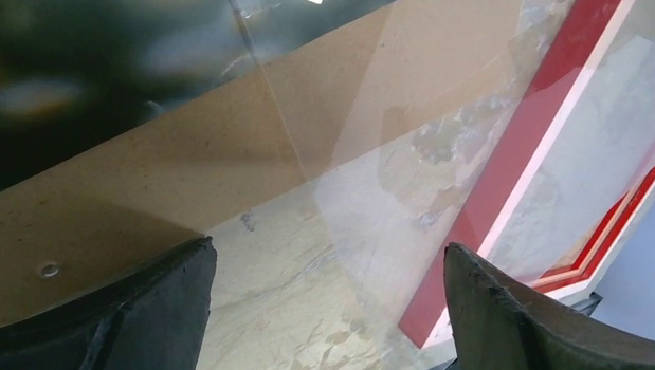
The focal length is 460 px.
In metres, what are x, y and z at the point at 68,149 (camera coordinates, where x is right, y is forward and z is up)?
(-0.059, 0.106, 0.008)

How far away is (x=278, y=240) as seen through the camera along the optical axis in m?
0.172

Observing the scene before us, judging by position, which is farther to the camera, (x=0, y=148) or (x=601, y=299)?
(x=601, y=299)

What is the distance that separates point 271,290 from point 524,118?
0.152 m

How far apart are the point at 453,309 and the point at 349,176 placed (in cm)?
6.6

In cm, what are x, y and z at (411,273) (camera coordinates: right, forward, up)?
(4.7, 25.3, -4.9)

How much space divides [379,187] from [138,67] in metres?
0.113

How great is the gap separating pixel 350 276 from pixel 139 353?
12.9 centimetres

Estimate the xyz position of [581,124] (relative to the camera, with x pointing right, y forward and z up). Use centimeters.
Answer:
(17.2, 29.7, 4.1)

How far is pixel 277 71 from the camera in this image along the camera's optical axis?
128 mm

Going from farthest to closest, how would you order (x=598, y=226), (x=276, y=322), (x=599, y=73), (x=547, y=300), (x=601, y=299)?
1. (x=601, y=299)
2. (x=598, y=226)
3. (x=599, y=73)
4. (x=276, y=322)
5. (x=547, y=300)

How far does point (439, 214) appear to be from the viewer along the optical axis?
0.237m

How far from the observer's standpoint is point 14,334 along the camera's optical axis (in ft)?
0.253

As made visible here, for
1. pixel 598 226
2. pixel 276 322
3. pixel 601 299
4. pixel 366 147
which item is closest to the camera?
pixel 366 147

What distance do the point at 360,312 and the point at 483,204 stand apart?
88mm

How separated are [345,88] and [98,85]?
73mm

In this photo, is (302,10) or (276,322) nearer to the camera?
(302,10)

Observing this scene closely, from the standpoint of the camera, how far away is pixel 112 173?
0.116 m

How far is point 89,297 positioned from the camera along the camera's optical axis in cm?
9.7

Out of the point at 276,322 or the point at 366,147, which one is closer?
the point at 366,147

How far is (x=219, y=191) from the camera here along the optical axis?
140mm

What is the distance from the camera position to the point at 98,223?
0.398ft

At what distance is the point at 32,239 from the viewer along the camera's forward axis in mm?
113
